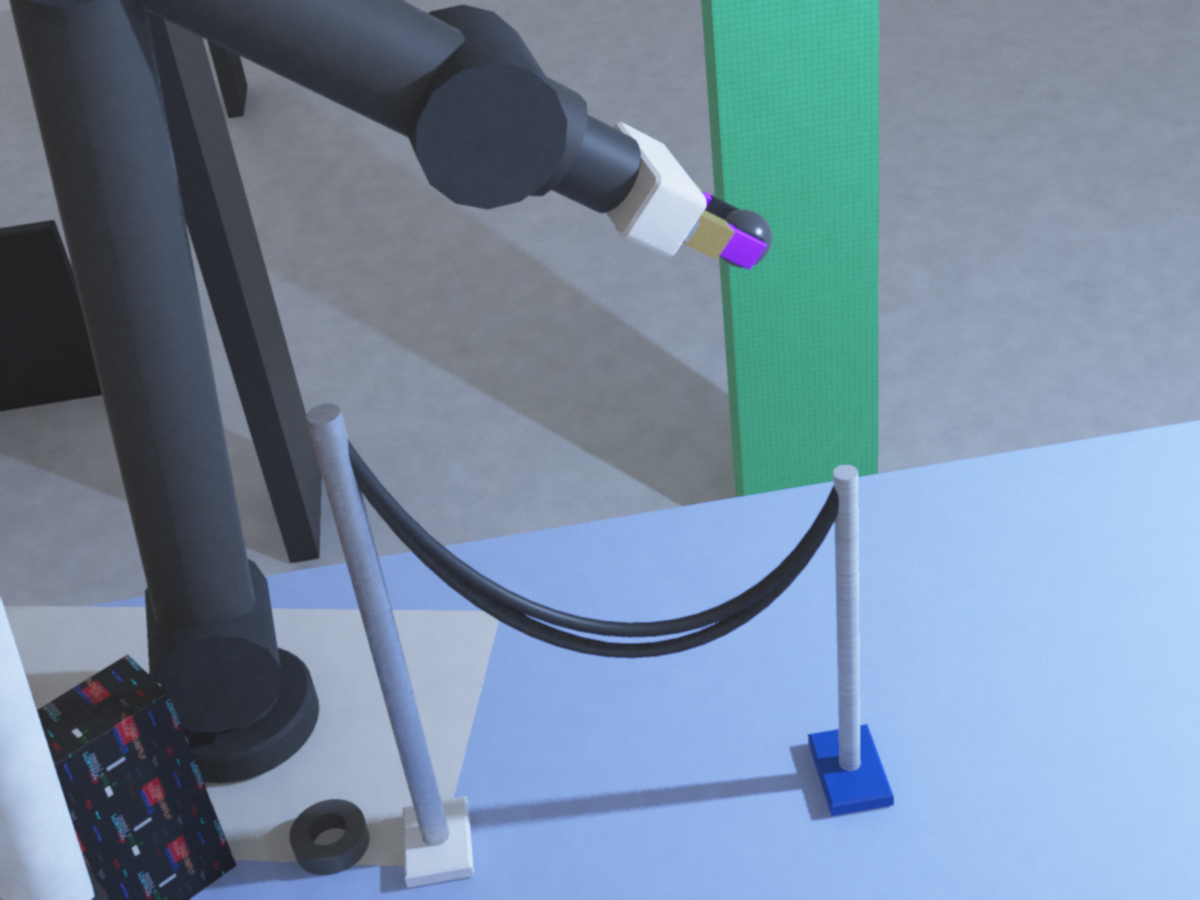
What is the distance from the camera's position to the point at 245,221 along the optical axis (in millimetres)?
2623

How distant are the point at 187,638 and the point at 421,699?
0.234 metres

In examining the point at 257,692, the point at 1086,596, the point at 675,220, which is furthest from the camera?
the point at 1086,596

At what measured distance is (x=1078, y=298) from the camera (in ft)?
10.643

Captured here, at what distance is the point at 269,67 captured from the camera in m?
1.030

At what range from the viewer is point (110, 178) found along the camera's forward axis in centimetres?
102.4

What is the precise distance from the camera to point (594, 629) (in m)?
1.123

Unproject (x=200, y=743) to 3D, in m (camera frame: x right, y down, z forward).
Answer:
(-0.343, 0.252, 1.322)

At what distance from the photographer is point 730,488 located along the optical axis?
2.867 meters

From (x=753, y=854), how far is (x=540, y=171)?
0.554m

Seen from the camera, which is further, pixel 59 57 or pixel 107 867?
pixel 107 867

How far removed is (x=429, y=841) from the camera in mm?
1230

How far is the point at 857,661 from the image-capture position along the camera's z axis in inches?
46.31

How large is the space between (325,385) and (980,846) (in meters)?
2.315

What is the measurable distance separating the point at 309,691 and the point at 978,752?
1.891ft

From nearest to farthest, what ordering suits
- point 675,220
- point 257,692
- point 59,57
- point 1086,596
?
point 59,57 < point 675,220 < point 257,692 < point 1086,596

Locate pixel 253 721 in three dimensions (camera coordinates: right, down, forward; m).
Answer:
(-0.300, 0.235, 1.334)

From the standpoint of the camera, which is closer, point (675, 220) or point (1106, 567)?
point (675, 220)

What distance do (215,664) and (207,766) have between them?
11.0 centimetres

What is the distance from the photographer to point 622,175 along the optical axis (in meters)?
1.135

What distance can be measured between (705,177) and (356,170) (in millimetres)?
944

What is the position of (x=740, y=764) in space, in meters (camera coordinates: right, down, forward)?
(0.117, 0.262, 1.285)

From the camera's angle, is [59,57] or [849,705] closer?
[59,57]
